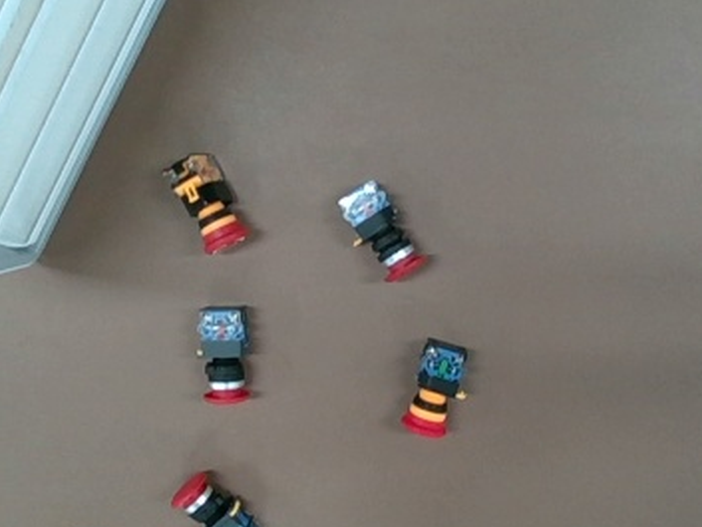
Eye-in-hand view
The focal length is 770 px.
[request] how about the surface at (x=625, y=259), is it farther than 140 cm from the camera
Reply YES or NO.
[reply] NO
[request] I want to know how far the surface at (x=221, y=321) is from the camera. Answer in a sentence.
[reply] The surface at (x=221, y=321) sits about 62.2 cm away.
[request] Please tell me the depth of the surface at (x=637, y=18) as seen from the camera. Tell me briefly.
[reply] Roughly 59.9 cm.
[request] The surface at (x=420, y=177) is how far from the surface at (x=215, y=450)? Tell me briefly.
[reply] About 29.1 cm apart.
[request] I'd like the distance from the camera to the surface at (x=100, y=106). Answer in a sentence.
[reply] Its depth is about 61.6 cm.
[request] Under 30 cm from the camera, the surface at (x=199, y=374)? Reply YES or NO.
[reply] NO
